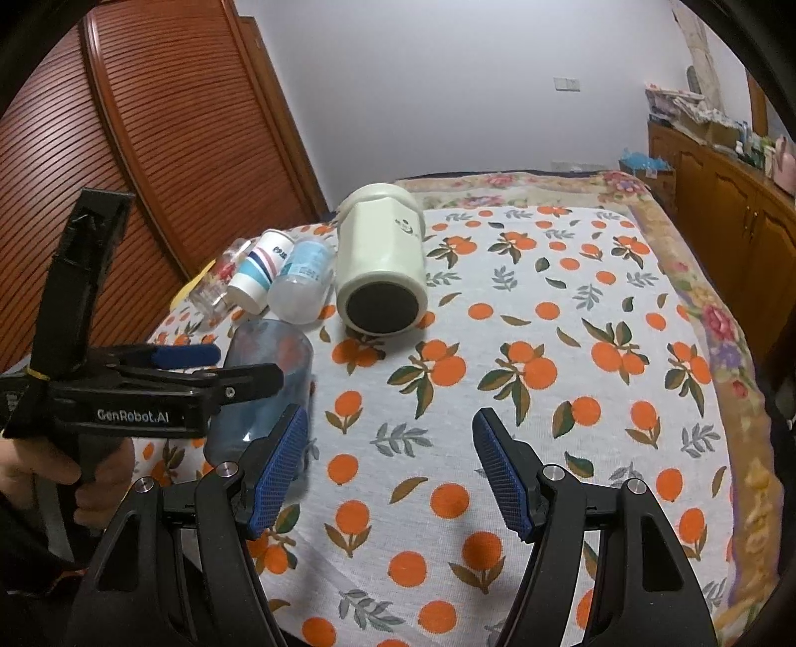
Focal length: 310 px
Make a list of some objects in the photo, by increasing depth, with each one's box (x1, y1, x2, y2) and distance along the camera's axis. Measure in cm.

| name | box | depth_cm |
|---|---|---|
| clear plastic cup | [204, 320, 313, 466] | 19.5 |
| clear plastic bottle | [268, 237, 335, 325] | 27.1 |
| clear plastic cup | [188, 238, 254, 319] | 33.1 |

